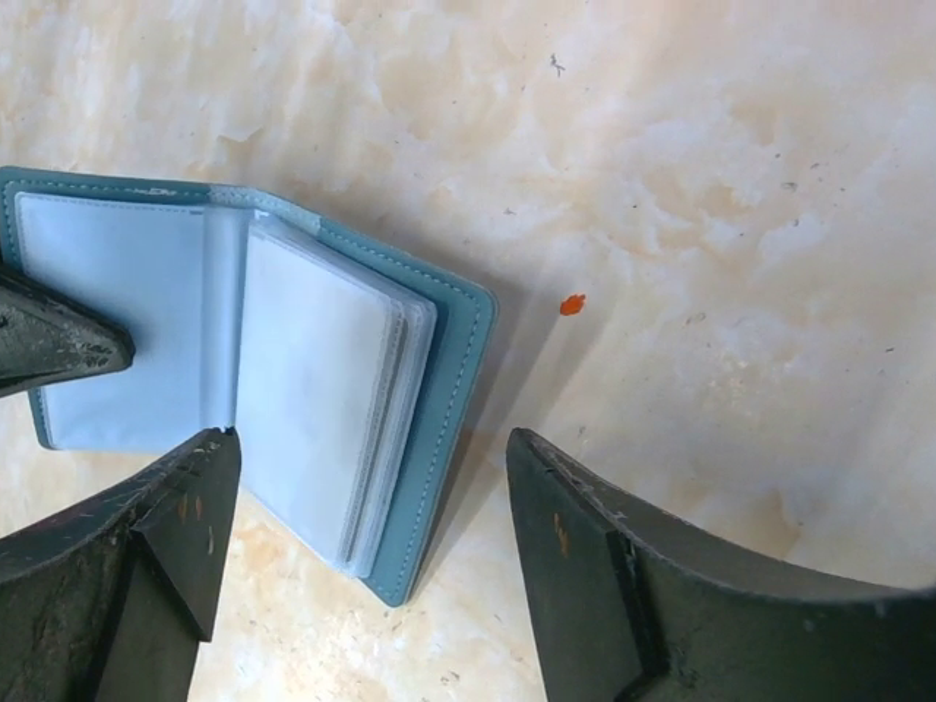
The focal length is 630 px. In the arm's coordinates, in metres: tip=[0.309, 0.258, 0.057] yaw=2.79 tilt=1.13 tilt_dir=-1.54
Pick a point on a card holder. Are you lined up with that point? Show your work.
Card holder: at (127, 242)
Where the gripper would land if lowered straight down: (420, 441)
Gap right in the picture: about -0.073 m
Gap up in the picture: about 0.057 m
Picture right, in the arm's axes = (cos(yaw), sin(yaw)) = (cos(2.79), sin(2.79)) = (-0.939, 0.344)
Picture up, in the arm's axes = (-sin(yaw), cos(yaw)) = (-0.344, -0.939)
Move = gap right * picture right + gap up * picture up = -0.073 * (-0.939, 0.344) + 0.057 * (-0.344, -0.939) = (0.049, -0.079) m
Target = tip + move = (0.309, 0.258) + (0.049, -0.079) = (0.358, 0.179) m
Distance to move = sqrt(0.049^2 + (-0.079)^2) = 0.093 m
Lined up (within 0.02 m)? 0.093 >= 0.02, so no
